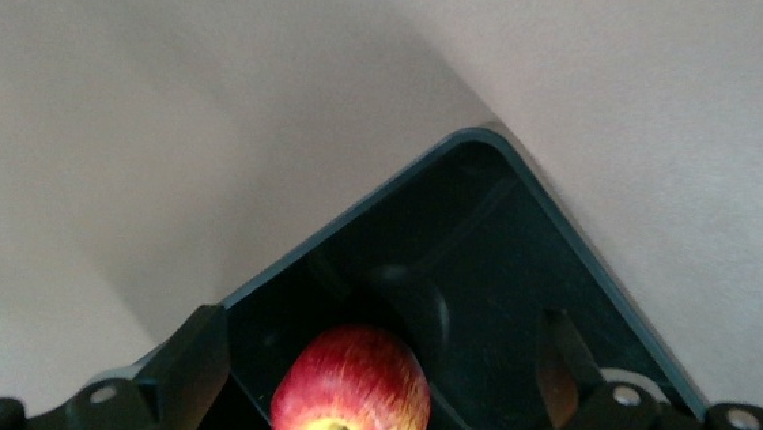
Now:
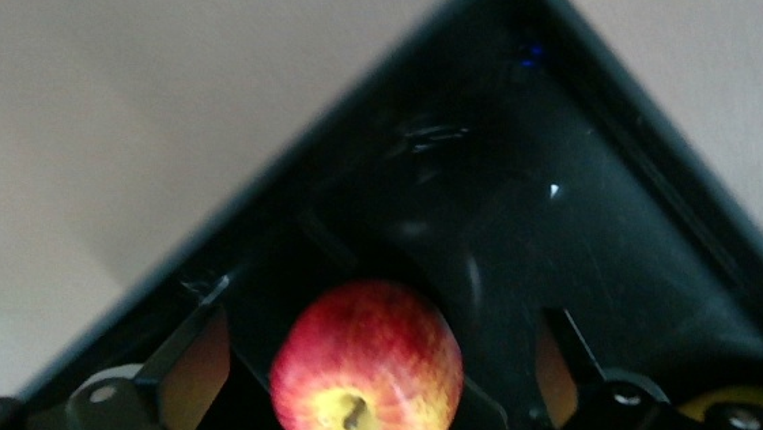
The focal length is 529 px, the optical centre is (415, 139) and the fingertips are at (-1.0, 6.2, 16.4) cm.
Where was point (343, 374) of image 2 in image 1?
[333, 407]
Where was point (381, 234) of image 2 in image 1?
[368, 279]
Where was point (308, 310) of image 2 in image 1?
[306, 352]
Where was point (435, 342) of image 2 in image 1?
[409, 382]
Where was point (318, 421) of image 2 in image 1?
out of view
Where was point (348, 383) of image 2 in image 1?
[337, 414]
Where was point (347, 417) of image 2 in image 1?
out of view
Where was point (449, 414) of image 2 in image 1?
out of view
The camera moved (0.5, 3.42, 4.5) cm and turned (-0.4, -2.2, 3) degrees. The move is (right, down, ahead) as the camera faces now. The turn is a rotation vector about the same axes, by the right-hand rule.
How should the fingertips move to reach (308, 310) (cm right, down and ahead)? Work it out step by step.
Match in image 1: (306, 352)
Lens distortion: small
With the camera's turn undone = (306, 352) rotated by (0.4, 2.2, -3) degrees = (338, 351)
Disparity in y = 351 - 310 = 41 px
Pixels from centre = 351 - 139 = 212 px
Depth = (focal length * move down - pixels from centre * move ahead) / disparity = (529 * 3.42 - 212 * 4.5) / 41 = (1809.18 - 954) / 41 = 855.18 / 41 = 20.9 cm
Right of the camera = (x - centre x) * depth / focal length = (308 - 415) * 20.9 / 529 = -4.2 cm
Down from the camera = (y - centre y) * depth / focal length = (310 - 139) * 20.9 / 529 = 6.8 cm
Offset = (right, down, depth) - fingertips = (-4.2, 6.8, 20.9) - (-1.0, 6.2, 16.4) = (-3.2, 0.6, 4.5) cm
Between the fingers? no
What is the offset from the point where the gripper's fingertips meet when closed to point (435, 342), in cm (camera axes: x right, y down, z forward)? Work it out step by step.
Match in image 1: (409, 382)
Lens distortion: small
With the camera's turn undone = (409, 382) rotated by (0.4, 2.2, -3) degrees = (442, 377)
Disparity in y = 377 - 342 = 35 px
Pixels from centre = 377 - 139 = 238 px
Depth = (focal length * move down - pixels from centre * move ahead) / disparity = (529 * 3.42 - 238 * 4.5) / 35 = (1809.18 - 1071) / 35 = 738.18 / 35 = 21.1 cm
Right of the camera = (x - centre x) * depth / focal length = (435 - 415) * 21.1 / 529 = 0.8 cm
Down from the camera = (y - centre y) * depth / focal length = (342 - 139) * 21.1 / 529 = 8.1 cm
Offset = (right, down, depth) - fingertips = (0.8, 8.1, 21.1) - (-1.0, 6.2, 16.4) = (1.8, 1.9, 4.7) cm
Between the fingers? no
